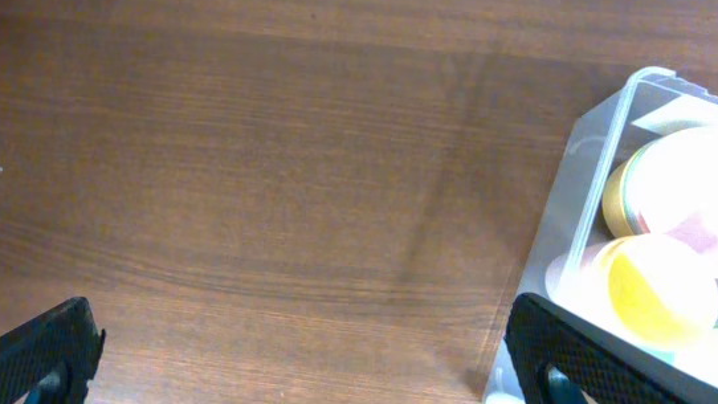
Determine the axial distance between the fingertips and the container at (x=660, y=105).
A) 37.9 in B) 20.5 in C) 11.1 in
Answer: C)
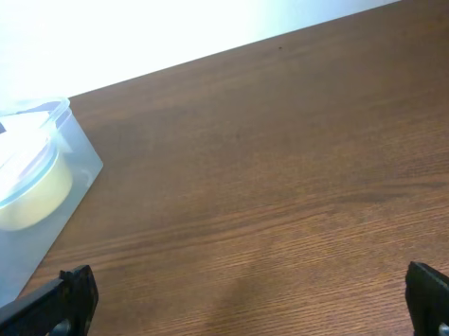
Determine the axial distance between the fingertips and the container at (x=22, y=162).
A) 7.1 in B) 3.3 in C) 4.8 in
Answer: A)
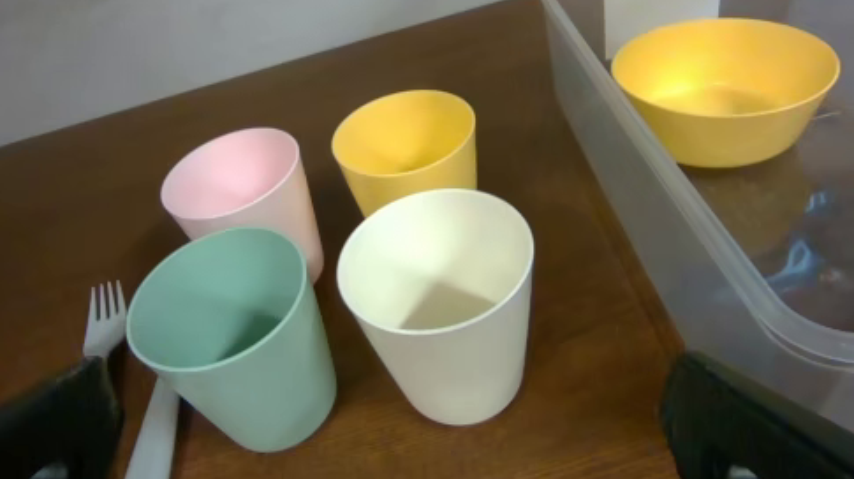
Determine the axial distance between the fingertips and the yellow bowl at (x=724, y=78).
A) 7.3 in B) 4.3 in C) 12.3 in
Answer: C)
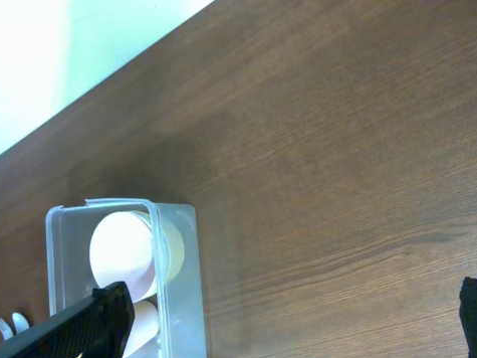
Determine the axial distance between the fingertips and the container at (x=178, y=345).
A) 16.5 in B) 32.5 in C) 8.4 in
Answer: C)
